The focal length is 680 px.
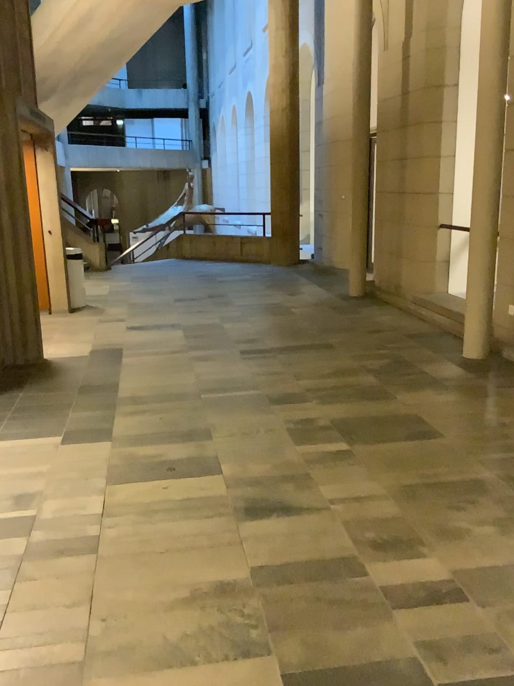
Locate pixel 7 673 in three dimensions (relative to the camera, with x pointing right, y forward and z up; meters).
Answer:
(-0.78, 2.12, -1.03)

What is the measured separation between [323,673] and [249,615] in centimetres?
38

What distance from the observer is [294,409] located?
15.0 ft

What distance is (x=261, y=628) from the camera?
233 centimetres

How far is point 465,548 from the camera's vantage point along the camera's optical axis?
281 centimetres

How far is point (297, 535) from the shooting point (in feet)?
9.65

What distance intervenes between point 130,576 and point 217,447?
1358 mm

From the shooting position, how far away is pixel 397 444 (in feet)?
12.9

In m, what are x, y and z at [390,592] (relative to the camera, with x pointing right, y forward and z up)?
(0.49, 2.51, -0.92)

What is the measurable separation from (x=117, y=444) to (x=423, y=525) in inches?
73.1

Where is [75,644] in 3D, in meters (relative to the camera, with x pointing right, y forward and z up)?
(-0.60, 2.25, -1.00)

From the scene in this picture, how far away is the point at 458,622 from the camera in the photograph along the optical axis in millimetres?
2339

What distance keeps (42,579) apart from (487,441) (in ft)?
8.35

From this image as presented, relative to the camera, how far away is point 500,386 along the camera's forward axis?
4921mm

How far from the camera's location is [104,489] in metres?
3.41

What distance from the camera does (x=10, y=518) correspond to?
3.12 m
